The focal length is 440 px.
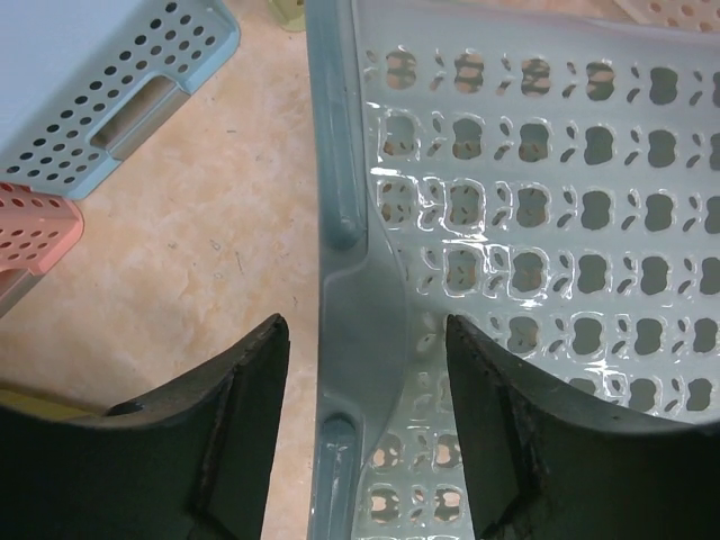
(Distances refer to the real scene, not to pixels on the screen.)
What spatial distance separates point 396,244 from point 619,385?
93 millimetres

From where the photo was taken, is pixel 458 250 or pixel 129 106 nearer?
pixel 458 250

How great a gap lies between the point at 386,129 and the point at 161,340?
1.023 feet

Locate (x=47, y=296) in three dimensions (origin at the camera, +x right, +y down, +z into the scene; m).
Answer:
(-0.284, 0.023, 0.388)

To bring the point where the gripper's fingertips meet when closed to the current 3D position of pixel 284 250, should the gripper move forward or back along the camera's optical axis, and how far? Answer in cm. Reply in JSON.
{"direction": "forward", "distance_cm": 19.8}

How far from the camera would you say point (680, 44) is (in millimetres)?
146

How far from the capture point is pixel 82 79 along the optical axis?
279 mm

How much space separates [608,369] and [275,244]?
256mm

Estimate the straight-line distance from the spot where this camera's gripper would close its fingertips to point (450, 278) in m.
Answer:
0.032

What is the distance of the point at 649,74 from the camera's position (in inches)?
5.73

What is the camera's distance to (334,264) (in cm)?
13.6

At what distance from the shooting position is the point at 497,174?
0.480 feet

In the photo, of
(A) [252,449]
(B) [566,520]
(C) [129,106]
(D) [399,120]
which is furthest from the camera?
(C) [129,106]

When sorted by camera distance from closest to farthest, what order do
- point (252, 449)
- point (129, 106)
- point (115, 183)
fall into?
1. point (252, 449)
2. point (129, 106)
3. point (115, 183)

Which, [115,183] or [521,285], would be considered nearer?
[521,285]

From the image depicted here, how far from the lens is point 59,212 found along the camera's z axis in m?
0.355

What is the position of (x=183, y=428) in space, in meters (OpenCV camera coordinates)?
(-0.028, 0.024, 0.067)

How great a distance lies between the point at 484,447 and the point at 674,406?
0.332 feet

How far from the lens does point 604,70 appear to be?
14.5 centimetres

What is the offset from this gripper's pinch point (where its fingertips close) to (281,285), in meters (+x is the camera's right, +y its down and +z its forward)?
(-0.068, -0.008, 0.201)

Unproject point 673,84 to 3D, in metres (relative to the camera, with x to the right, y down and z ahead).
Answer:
(0.103, -0.062, 0.146)

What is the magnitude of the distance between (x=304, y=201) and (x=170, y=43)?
14.1 centimetres

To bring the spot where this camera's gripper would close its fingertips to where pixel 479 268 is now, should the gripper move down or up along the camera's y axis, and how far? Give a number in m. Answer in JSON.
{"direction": "up", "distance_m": 0.020}

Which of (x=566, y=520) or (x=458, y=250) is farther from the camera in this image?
(x=458, y=250)

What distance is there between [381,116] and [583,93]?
0.068 m

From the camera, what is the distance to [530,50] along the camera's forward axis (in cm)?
14.5

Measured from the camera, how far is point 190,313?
367 millimetres
